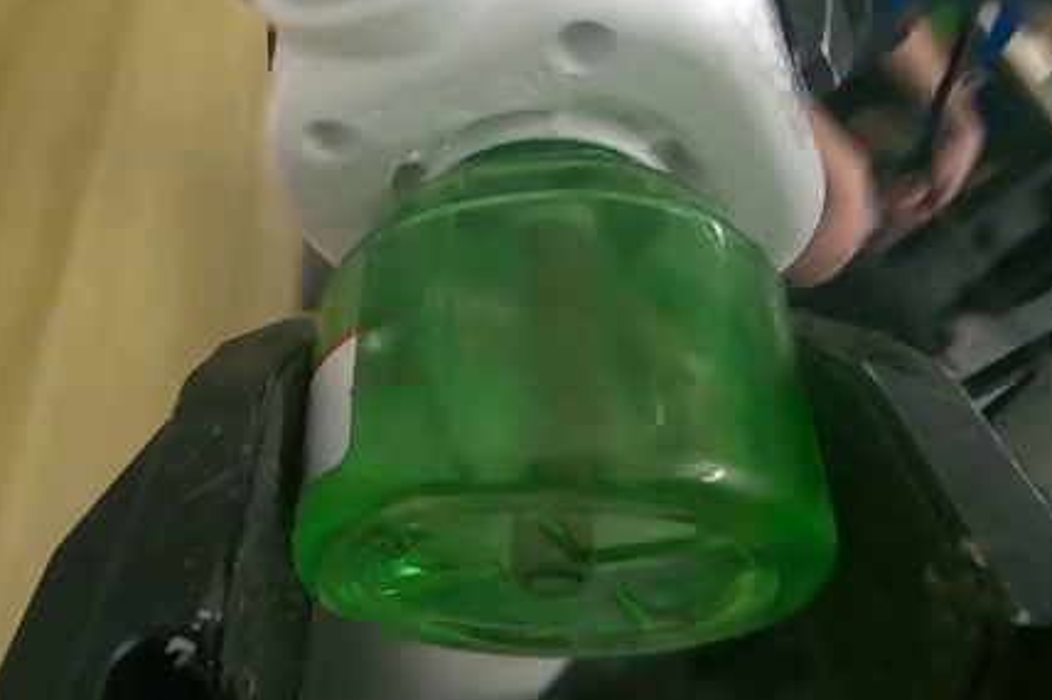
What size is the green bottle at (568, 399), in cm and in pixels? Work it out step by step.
Actual size ≈ 3.8 cm
Opposite edges: (313, 399), (804, 399)
Size in pixels = 804 − 313 = 491 px
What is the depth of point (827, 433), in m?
0.076
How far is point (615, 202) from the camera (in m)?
0.075
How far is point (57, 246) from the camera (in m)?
0.384
